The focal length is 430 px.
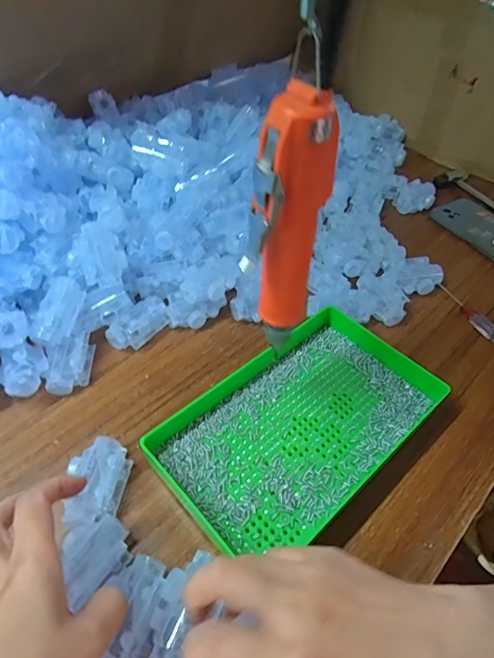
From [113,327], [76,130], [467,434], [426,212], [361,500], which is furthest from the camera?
[426,212]

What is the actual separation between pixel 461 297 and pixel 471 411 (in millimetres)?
206

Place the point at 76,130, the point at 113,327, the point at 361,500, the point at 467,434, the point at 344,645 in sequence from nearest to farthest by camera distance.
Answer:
the point at 344,645
the point at 361,500
the point at 467,434
the point at 113,327
the point at 76,130

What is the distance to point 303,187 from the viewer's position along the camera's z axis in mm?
252

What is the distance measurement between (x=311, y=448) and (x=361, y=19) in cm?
71.0

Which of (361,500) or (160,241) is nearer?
(361,500)

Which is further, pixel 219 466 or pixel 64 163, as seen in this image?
pixel 64 163

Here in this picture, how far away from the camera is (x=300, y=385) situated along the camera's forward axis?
42.5cm

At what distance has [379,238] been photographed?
1.842ft

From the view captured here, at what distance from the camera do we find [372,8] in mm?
684

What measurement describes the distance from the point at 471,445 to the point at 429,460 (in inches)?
1.85

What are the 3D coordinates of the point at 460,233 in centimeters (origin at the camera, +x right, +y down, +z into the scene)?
(30.4, -13.5, 61.4)

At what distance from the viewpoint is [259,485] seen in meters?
0.359

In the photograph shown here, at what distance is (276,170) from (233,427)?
238mm

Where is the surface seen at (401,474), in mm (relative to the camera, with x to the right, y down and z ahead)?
(136, 129, 382)

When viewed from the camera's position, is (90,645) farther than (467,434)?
No

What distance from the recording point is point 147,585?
11.56 inches

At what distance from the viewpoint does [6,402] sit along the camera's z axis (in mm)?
415

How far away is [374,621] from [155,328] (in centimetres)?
34.6

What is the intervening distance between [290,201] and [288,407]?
0.217 metres

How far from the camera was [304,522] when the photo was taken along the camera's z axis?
34.1 cm

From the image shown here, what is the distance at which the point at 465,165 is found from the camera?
2.310ft

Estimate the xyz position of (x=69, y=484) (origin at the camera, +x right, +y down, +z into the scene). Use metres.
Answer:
(-0.116, 0.102, 0.284)
